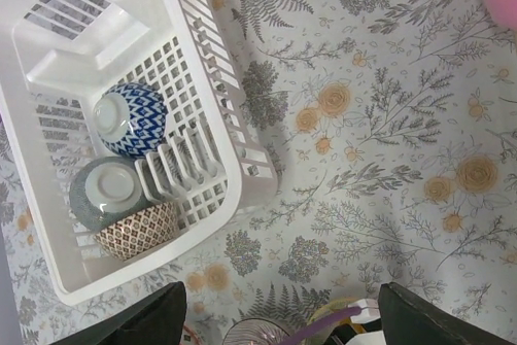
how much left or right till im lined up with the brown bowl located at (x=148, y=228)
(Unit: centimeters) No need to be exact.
left by 17 centimeters
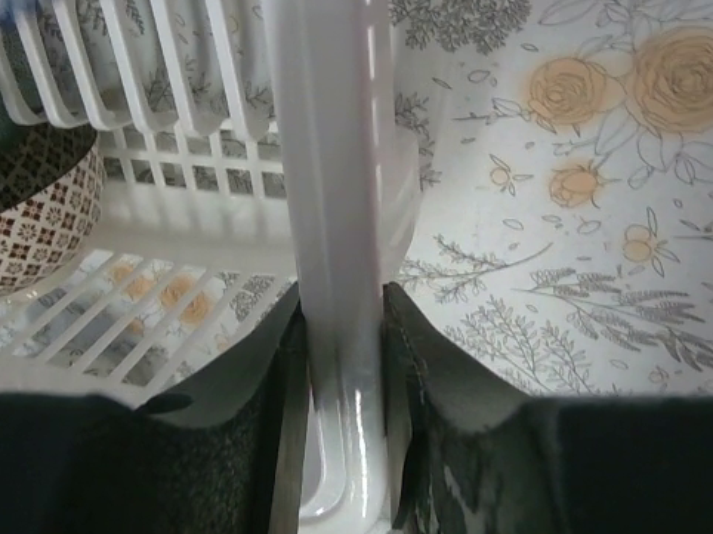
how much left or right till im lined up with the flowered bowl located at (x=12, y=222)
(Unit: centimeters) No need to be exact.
left by 14 centimeters
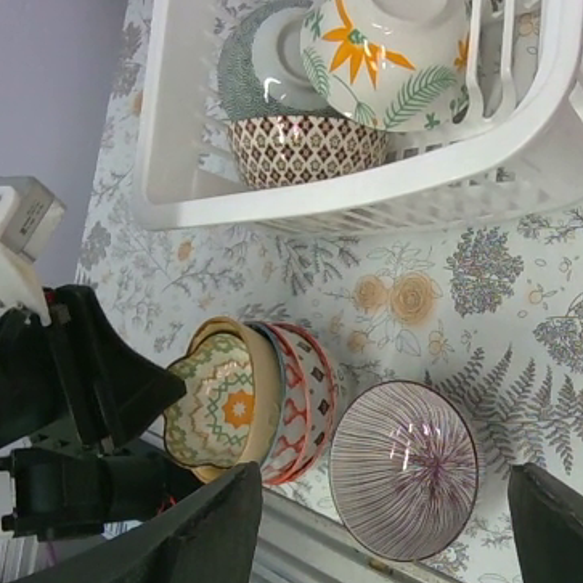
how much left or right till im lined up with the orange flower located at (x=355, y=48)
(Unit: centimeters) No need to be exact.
left by 2 centimeters
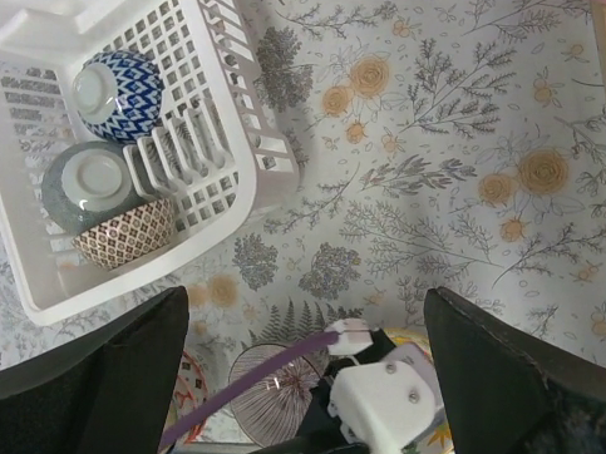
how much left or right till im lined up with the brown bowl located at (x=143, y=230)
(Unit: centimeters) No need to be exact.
left by 17 centimeters
